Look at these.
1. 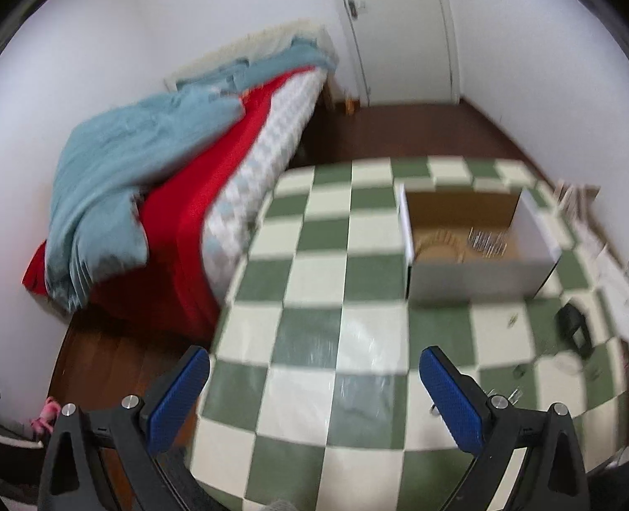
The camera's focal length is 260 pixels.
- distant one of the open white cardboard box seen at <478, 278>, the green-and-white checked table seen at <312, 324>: The green-and-white checked table.
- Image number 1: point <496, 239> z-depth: 11.5 in.
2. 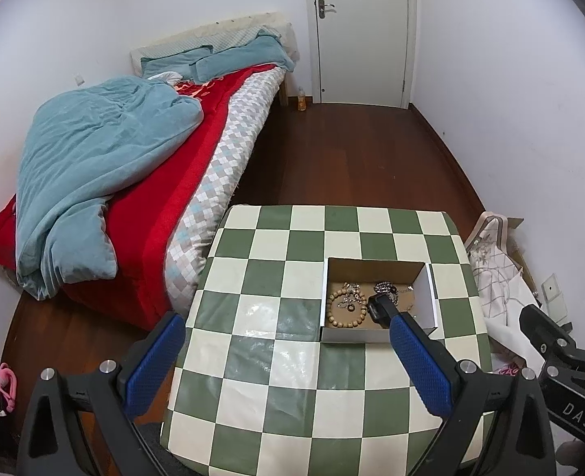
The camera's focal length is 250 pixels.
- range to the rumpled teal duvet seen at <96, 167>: 20.2 in.
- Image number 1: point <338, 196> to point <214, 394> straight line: 14.0 in.
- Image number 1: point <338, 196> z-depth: 16.9 in.
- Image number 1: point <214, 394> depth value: 9.8 in.
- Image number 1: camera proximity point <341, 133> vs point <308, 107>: Point <308, 107>.
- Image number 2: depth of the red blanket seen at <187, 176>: 25.0 in.
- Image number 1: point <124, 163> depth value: 19.6 in.
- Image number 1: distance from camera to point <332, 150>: 59.4 in.
